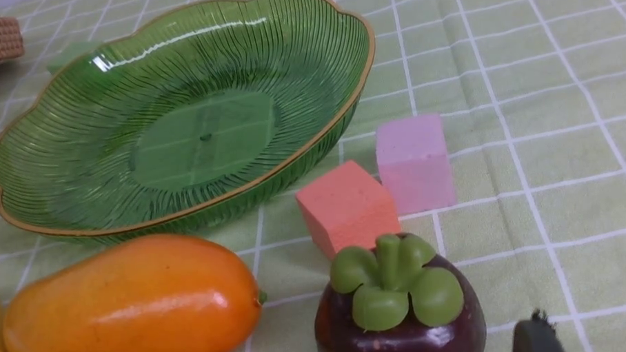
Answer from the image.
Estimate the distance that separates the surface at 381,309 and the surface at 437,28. 30.8 centimetres
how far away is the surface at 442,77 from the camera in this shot 41.3 centimetres
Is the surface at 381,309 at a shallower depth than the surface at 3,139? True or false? true
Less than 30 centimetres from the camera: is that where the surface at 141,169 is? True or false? false
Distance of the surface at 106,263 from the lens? 28.2 centimetres
